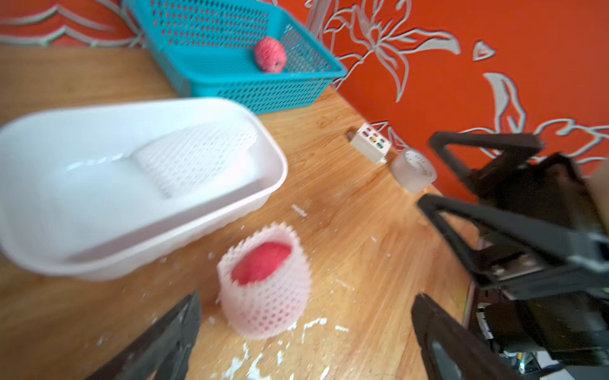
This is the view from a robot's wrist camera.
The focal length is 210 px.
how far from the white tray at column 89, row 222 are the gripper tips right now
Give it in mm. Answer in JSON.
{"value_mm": 253}
